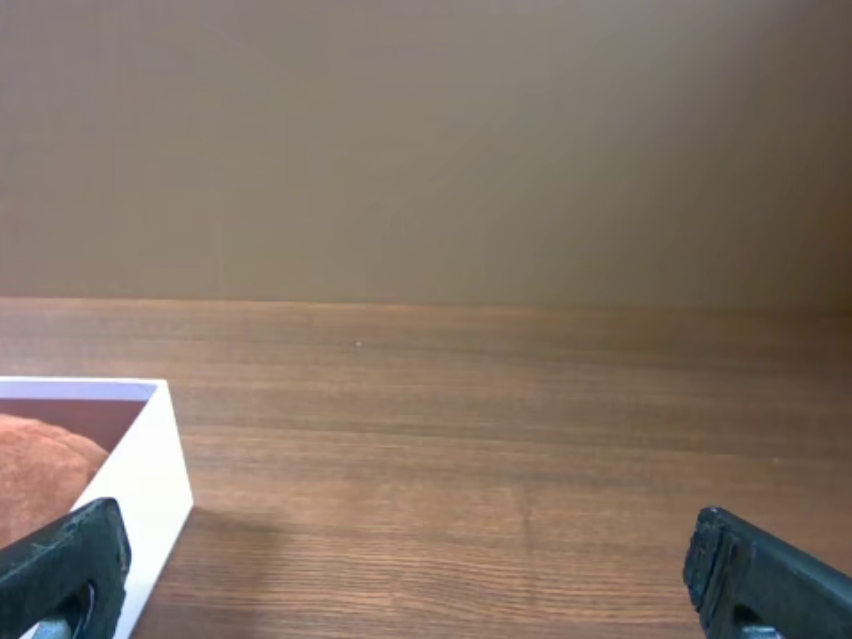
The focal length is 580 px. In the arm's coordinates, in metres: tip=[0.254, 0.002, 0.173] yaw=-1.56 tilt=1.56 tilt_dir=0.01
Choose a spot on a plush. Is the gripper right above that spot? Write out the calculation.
Plush: pixel (2, 467)
Spot straight below the gripper: below the image
Gap right in the image: about -0.192 m
Gap up in the image: about 0.139 m
Image right, in the arm's axes = (cos(yaw), sin(yaw)) = (cos(-1.56), sin(-1.56)) = (0.011, -1.000)
Image up, in the arm's axes = (-sin(yaw), cos(yaw)) = (1.000, 0.011)
Move = gap right * image right + gap up * image up = -0.192 * (0.011, -1.000) + 0.139 * (1.000, 0.011) = (0.137, 0.194) m
Goal = tip + move = (0.254, 0.002) + (0.137, 0.194) = (0.391, 0.196) m
Length of the move = sqrt(0.137^2 + 0.194^2) = 0.237 m
Lined up (within 0.02 m)? 0.237 >= 0.02, so no
